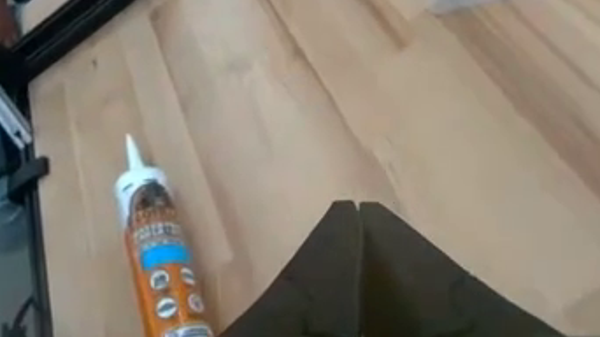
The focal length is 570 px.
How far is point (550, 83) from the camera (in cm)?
41.8
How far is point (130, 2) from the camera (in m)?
0.736
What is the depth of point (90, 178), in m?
0.604
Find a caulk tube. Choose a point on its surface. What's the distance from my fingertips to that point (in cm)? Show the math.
Where the fingertips would meet: at (358, 226), depth ≈ 10.9 cm
Caulk tube: at (165, 283), depth ≈ 43.5 cm
Forward = object depth − fingertip depth = 43.5 − 10.9 = 32.6 cm
Right of the fingertips ≈ -11.6 cm
Down from the fingertips ≈ 9.9 cm
Straight-line distance = √(forward² + right² + down²) = √(32.6² + (-11.6)² + 9.9²) = 36.0 cm
